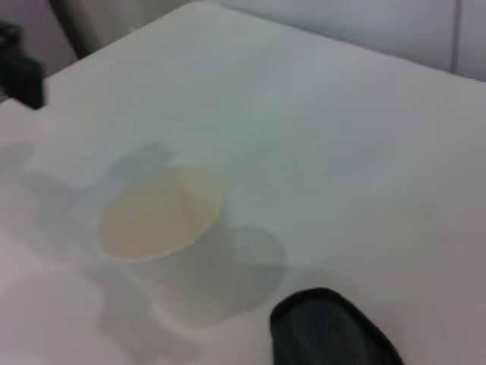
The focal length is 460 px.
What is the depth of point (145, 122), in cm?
48.1
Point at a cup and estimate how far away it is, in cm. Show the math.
Pixel: (163, 229)
Edges: (130, 187), (232, 283)
Size in pixels = sqrt((232 - 130)^2 + (283 - 187)^2) = 140 px
Real size: about 8.5 cm
Distance from the camera = focal length * real size / size in pixels = 460 * 8.5 / 140 = 27.9 cm
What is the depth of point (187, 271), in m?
0.24
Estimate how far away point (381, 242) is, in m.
0.30
